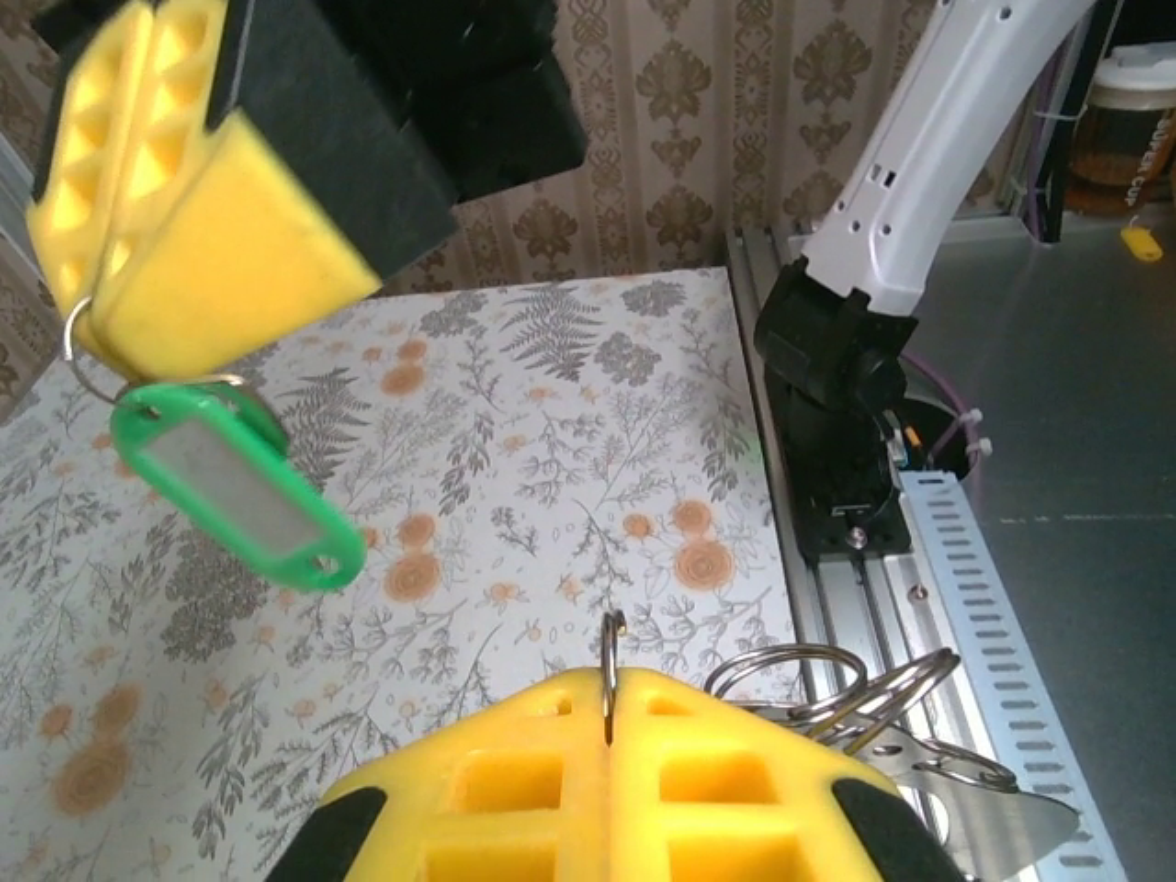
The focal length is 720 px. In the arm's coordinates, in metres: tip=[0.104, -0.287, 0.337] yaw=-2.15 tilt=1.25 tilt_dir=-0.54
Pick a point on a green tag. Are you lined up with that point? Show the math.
Green tag: pixel (206, 445)
Spot straight below the gripper: below the picture
Gap right in the picture ≈ -0.060 m
Gap up in the picture ≈ 0.036 m
Picture right, in the arm's axes = (cos(yaw), sin(yaw)) = (cos(-2.15), sin(-2.15)) = (-0.547, -0.837)
Picture up, in the arm's axes = (-sin(yaw), cos(yaw)) = (0.837, -0.547)
Move = gap right · picture right + gap up · picture up = -0.060 · (-0.547, -0.837) + 0.036 · (0.837, -0.547) = (0.063, 0.031) m
New position = tip + move = (0.104, -0.287) + (0.063, 0.031) = (0.167, -0.256) m
Length of the move = √(0.063² + 0.031²) = 0.070 m
Lined up (within 0.02 m)? 0.070 ≥ 0.02, so no
